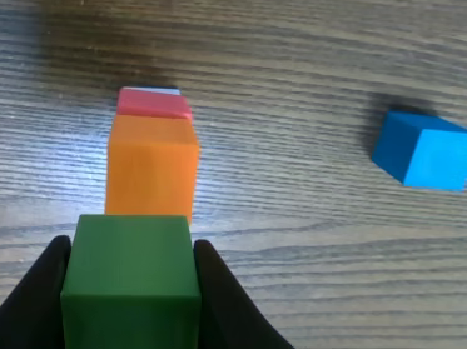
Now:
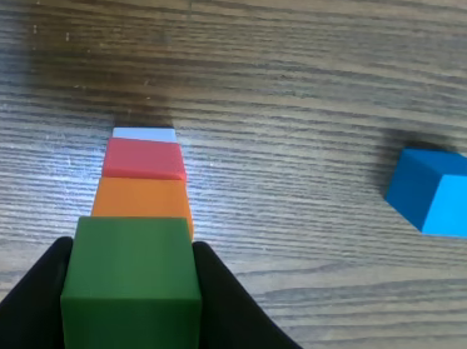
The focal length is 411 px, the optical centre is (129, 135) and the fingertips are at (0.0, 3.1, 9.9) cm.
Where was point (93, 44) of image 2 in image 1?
[105, 8]
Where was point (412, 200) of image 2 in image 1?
[395, 157]
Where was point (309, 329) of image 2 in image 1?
[301, 287]
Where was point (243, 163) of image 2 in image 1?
[241, 123]
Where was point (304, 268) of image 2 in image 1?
[297, 226]
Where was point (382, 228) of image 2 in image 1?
[369, 188]
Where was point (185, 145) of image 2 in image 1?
[189, 105]
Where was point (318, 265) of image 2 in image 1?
[310, 224]
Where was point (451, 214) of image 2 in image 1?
[429, 168]
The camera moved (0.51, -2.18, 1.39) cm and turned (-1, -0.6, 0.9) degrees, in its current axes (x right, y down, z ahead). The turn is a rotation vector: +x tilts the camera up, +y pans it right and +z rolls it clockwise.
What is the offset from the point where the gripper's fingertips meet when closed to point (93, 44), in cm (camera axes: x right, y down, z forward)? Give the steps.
Match in image 1: (105, 8)
Lens distortion: small
With the camera's turn undone = (105, 8) rotated by (1, 0.6, -0.9) degrees = (107, 1)
Shift in y = 1 - 44 = -43 px
Pixels from centre = 1 - 135 = -134 px
Depth = (focal length * move down - pixels from centre * move ahead) / shift = (411 * (-2.18) - (-134) * 1.39) / (-43) = (-895.98 - (-186.26)) / (-43) = -709.72 / (-43) = 16.5 cm
Right of the camera = (x - centre x) * depth / focal length = (93 - 129) * 16.5 / 411 = -1.4 cm
Down from the camera = (y - centre y) * depth / focal length = (44 - 135) * 16.5 / 411 = -3.7 cm
From the fingertips = (right, down, depth) - fingertips = (-1.4, -3.7, 16.5) - (0.0, 3.1, 9.9) = (-1.4, -6.8, 6.6) cm
Between the fingers? no
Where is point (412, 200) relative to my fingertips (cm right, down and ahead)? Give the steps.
Match in image 1: (395, 157)
Lens distortion: small
With the camera's turn undone = (395, 157) rotated by (1, 0.6, -0.9) degrees = (401, 146)
Shift in y = 146 - 200 = -54 px
Pixels from centre = 146 - 135 = 11 px
Depth = (focal length * move down - pixels from centre * move ahead) / shift = (411 * (-2.18) - 11 * 1.39) / (-54) = (-895.98 - 15.29) / (-54) = -911.27 / (-54) = 16.9 cm
Right of the camera = (x - centre x) * depth / focal length = (412 - 129) * 16.9 / 411 = 11.6 cm
Down from the camera = (y - centre y) * depth / focal length = (200 - 135) * 16.9 / 411 = 2.7 cm
From the fingertips = (right, down, depth) - fingertips = (11.6, 2.7, 16.9) - (0.0, 3.1, 9.9) = (11.6, -0.4, 7.0) cm
Between the fingers? no
